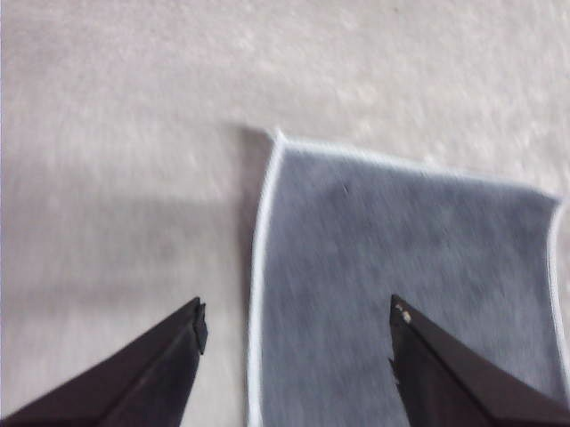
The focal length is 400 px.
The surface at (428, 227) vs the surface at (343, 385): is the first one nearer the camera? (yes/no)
No
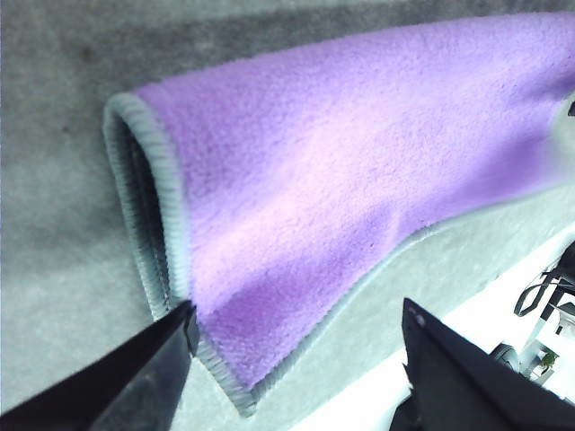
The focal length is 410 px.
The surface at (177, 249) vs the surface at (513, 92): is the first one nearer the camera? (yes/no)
Yes
